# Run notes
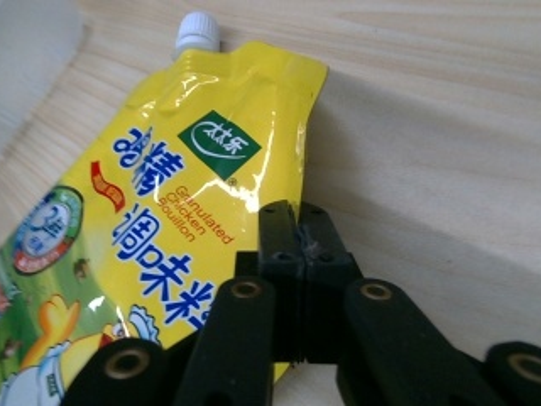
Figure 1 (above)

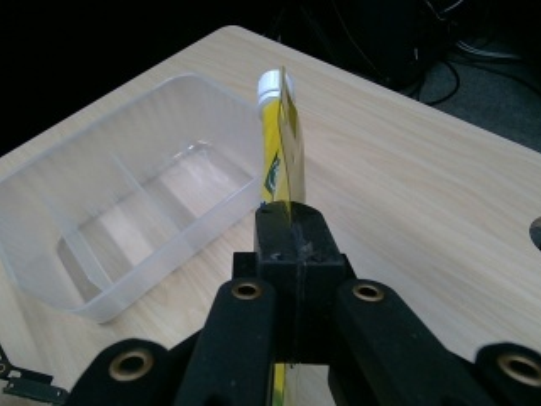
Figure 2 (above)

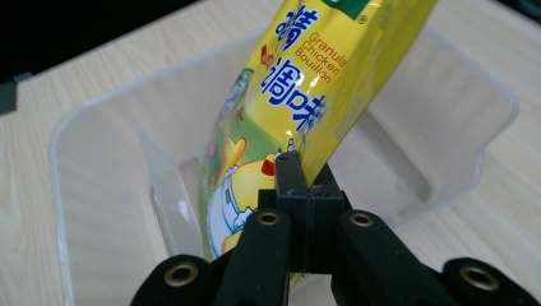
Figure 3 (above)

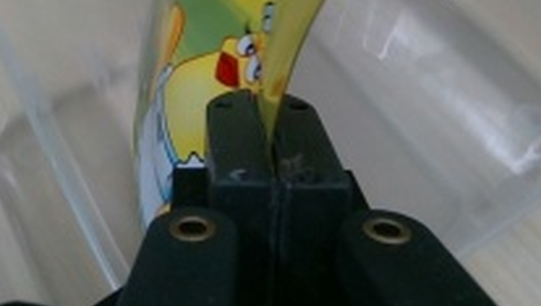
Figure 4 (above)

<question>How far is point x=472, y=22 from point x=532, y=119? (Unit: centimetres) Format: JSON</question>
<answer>{"answer_cm": 4.9}</answer>
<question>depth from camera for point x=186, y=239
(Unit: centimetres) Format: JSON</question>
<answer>{"answer_cm": 7.0}</answer>
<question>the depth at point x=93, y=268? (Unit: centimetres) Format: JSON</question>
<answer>{"answer_cm": 19.7}</answer>
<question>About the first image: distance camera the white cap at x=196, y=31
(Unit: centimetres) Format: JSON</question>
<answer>{"answer_cm": 16.8}</answer>
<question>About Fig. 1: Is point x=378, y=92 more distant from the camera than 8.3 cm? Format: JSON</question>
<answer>{"answer": true}</answer>
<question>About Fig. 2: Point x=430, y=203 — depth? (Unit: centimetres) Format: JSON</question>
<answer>{"answer_cm": 35.8}</answer>
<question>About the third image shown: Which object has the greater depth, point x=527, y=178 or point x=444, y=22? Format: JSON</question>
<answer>{"answer": "point x=444, y=22"}</answer>
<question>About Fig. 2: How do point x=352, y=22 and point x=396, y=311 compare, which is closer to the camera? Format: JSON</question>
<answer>{"answer": "point x=396, y=311"}</answer>
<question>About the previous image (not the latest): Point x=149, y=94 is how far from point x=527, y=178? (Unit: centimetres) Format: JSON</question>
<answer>{"answer_cm": 29.2}</answer>
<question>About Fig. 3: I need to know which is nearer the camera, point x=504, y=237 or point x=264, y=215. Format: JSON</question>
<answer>{"answer": "point x=264, y=215"}</answer>
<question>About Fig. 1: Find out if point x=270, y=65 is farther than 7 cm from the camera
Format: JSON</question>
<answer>{"answer": true}</answer>
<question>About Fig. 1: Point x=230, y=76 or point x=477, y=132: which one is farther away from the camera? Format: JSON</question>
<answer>{"answer": "point x=230, y=76"}</answer>
